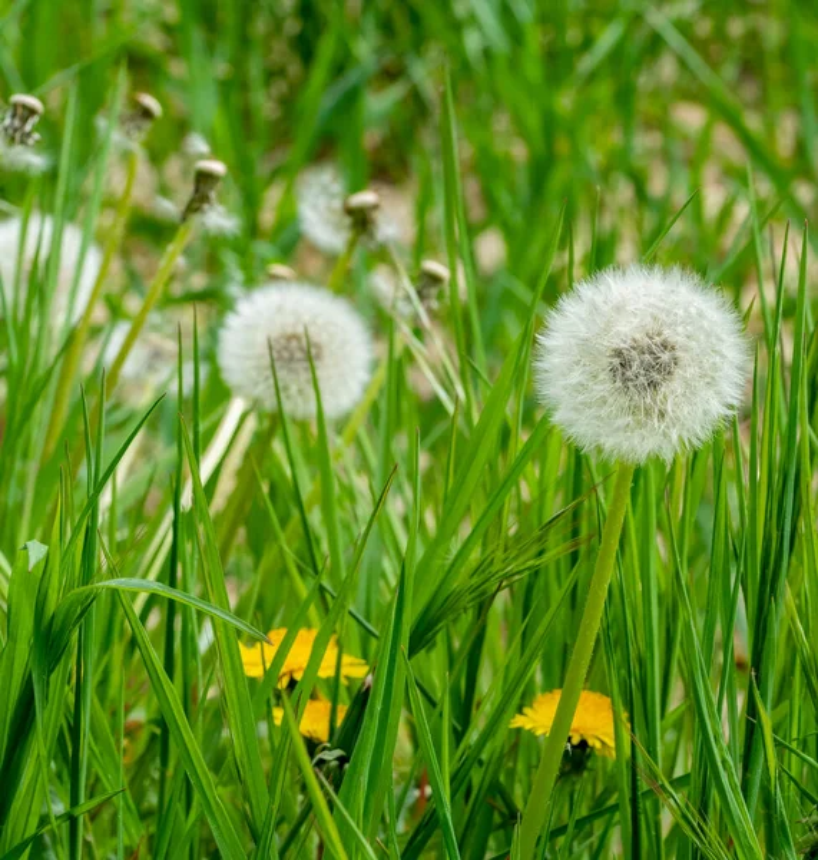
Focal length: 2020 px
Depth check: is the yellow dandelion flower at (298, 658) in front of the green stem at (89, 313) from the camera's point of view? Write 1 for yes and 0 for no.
1
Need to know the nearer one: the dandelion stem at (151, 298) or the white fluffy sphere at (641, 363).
The white fluffy sphere.
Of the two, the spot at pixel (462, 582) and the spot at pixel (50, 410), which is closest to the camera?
The spot at pixel (462, 582).
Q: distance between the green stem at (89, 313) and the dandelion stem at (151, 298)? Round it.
About 3 cm.
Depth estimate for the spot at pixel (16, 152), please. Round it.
About 59 cm.
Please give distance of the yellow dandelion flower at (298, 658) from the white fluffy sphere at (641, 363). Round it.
About 13 cm.
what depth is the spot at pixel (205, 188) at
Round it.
About 61 cm.
